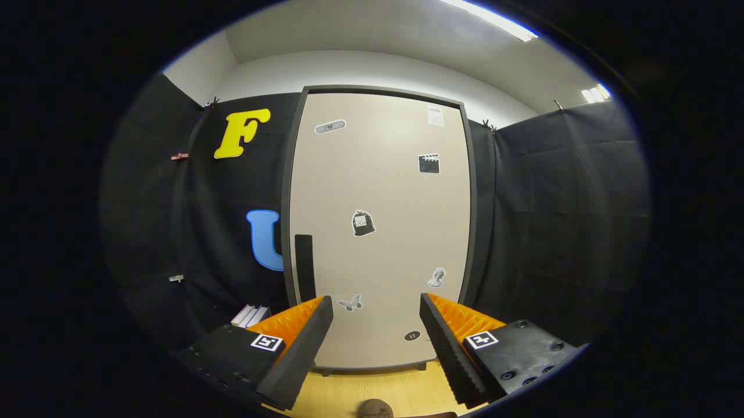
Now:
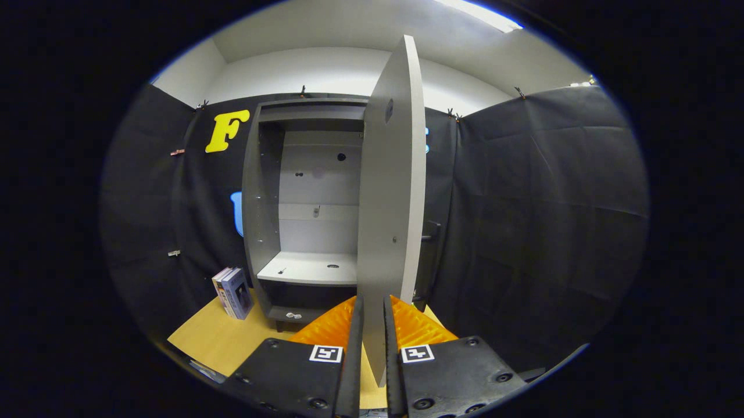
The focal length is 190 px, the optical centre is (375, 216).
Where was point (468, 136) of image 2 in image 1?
[507, 149]
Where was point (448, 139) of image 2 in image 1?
[487, 152]
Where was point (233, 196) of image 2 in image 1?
[251, 215]
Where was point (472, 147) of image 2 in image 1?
[512, 161]
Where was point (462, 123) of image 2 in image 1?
[499, 136]
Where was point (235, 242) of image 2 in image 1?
[254, 273]
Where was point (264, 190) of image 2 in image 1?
hidden
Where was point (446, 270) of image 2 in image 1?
[489, 291]
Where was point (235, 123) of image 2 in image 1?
[253, 124]
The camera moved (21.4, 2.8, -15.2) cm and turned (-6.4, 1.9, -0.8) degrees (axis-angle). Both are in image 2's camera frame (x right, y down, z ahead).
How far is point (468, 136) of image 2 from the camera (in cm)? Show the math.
Match in image 1: (507, 149)
Lens distortion: too large to triangulate
Depth by eye ≈ 109.8 cm
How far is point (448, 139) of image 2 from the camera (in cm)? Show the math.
Match in image 1: (487, 152)
Lens distortion: too large to triangulate
Depth by eye ≈ 118.5 cm
